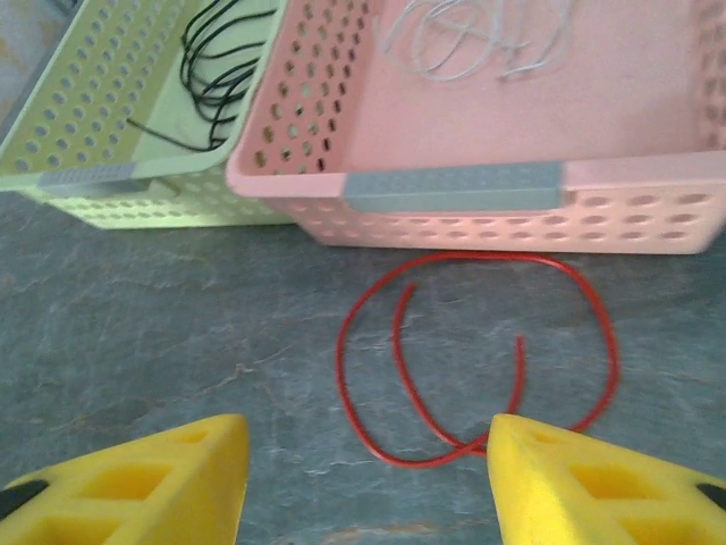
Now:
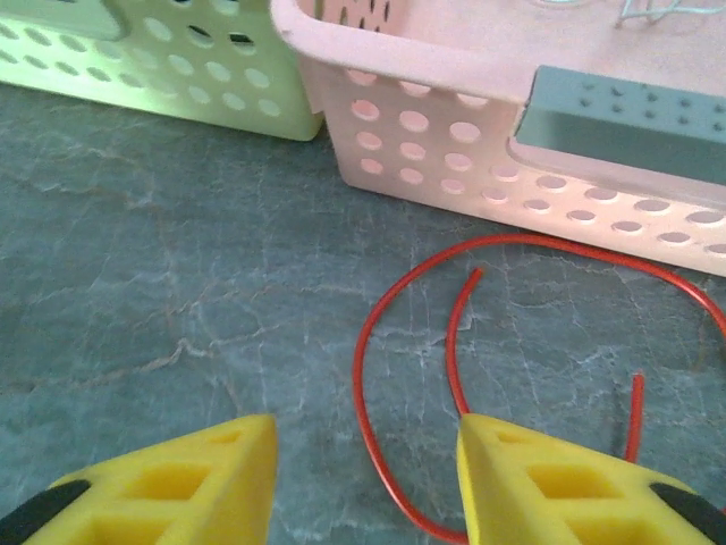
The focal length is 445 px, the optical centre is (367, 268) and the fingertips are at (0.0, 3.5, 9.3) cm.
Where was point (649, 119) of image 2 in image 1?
[403, 190]
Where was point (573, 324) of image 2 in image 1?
[480, 309]
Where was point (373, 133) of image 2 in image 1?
[310, 217]
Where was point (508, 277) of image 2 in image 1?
[434, 285]
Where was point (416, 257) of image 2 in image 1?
[372, 283]
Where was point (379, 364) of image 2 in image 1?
[353, 359]
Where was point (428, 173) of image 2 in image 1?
[357, 229]
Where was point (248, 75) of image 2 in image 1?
[245, 197]
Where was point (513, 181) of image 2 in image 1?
[399, 224]
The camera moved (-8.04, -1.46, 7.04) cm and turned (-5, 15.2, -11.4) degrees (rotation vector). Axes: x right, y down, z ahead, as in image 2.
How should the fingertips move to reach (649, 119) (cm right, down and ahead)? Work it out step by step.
Match in image 1: (403, 190)
Lens distortion: small
Corrected for the turn = (403, 190) rotated by (5, -15.2, 11.4) degrees = (303, 145)
Parallax in x = 303 - 649 = -346 px
Pixels from centre = 303 - 367 = -64 px
Depth = (focal length * move right - pixels from centre * move ahead) / parallax = (445 * (-8.04) - (-64) * 7.04) / (-346) = (-3577.8 - (-450.56)) / (-346) = -3127.24 / (-346) = 9.0 cm
Right of the camera = (x - centre x) * depth / focal length = (649 - 367) * 9.0 / 445 = 5.7 cm
Down from the camera = (y - centre y) * depth / focal length = (119 - 268) * 9.0 / 445 = -3.0 cm
From the fingertips = (right, down, depth) - fingertips = (5.7, -3.0, 9.0) - (0.0, 3.5, 9.3) = (5.7, -6.5, -0.3) cm
Between the fingers? no
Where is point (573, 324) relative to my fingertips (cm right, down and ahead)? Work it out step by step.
Match in image 1: (480, 309)
Lens distortion: small
Corrected for the turn = (480, 309) rotated by (5, -15.2, 11.4) degrees = (354, 279)
Parallax in x = 354 - 573 = -219 px
Pixels from centre = 354 - 367 = -13 px
Depth = (focal length * move right - pixels from centre * move ahead) / parallax = (445 * (-8.04) - (-13) * 7.04) / (-219) = (-3577.8 - (-91.52)) / (-219) = -3486.28 / (-219) = 15.9 cm
Right of the camera = (x - centre x) * depth / focal length = (573 - 367) * 15.9 / 445 = 7.4 cm
Down from the camera = (y - centre y) * depth / focal length = (324 - 268) * 15.9 / 445 = 2.0 cm
From the fingertips = (right, down, depth) - fingertips = (7.4, 2.0, 15.9) - (0.0, 3.5, 9.3) = (7.4, -1.5, 6.6) cm
Between the fingers? no
